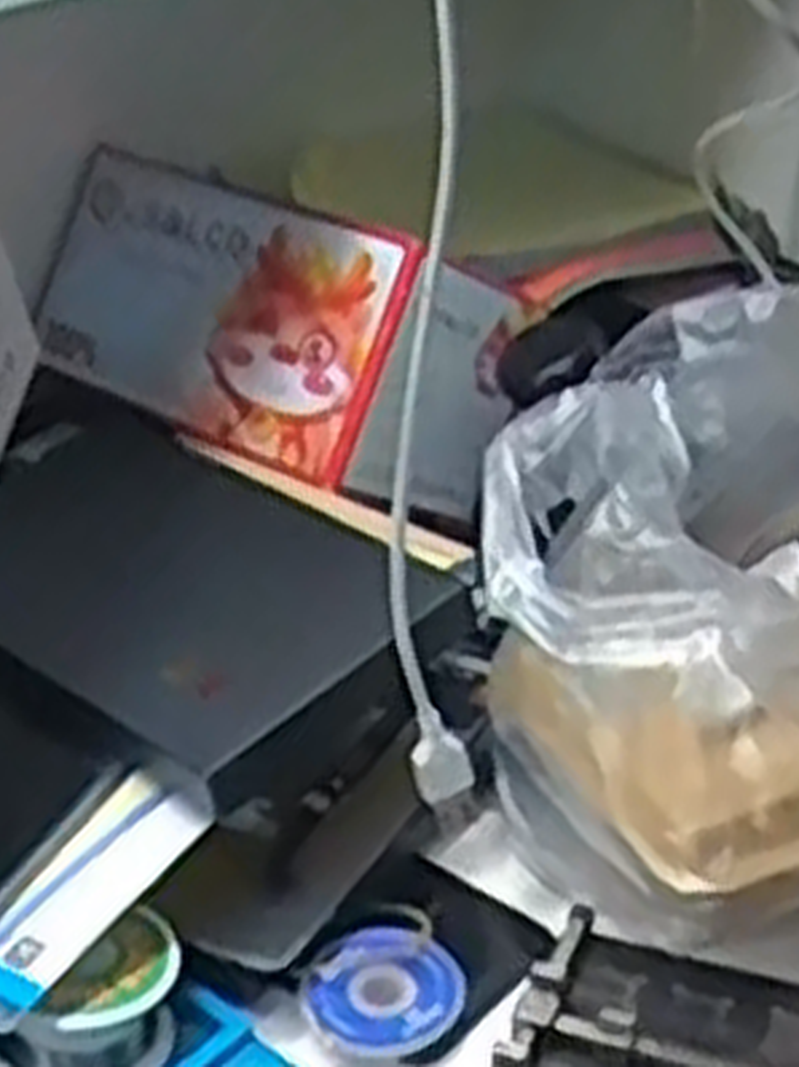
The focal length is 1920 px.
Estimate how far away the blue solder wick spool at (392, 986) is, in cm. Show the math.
Opposite edges: (300, 993), (466, 993)
Real size ≈ 4.7 cm
Size in pixels = 466 - 300 = 166 px
Distance = focal length × real size / size in pixels = 1920 × 4.7 / 166 = 54.4 cm
